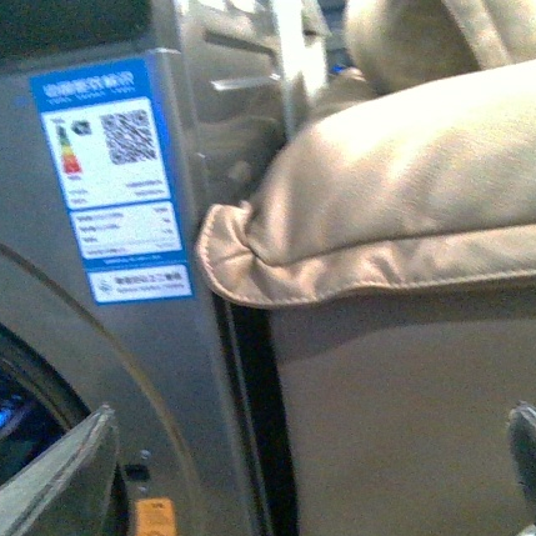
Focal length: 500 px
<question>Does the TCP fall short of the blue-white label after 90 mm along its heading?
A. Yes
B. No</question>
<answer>A</answer>
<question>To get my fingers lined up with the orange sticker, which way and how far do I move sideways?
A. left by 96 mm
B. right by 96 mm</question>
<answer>A</answer>
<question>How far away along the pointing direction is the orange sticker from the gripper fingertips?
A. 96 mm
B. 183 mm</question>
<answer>B</answer>
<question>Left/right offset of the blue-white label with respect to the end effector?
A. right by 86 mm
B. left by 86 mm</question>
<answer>B</answer>
